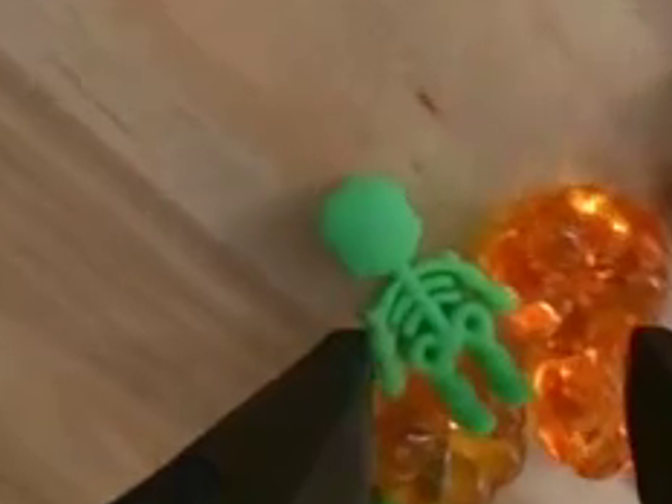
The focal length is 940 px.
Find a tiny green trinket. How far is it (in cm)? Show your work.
Position in the image: (441, 302)
Opposite edges: (321, 222), (513, 403)
Size in the image = √((513 - 321)² + (403 - 222)²) = 264 px
Physical size ≈ 3.3 cm
Distance from the camera = focal length × physical size / size in the image = 940 × 3.3 / 264 = 11.8 cm
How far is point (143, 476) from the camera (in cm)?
13.0
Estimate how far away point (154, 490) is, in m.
0.07
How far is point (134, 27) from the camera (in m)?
0.10
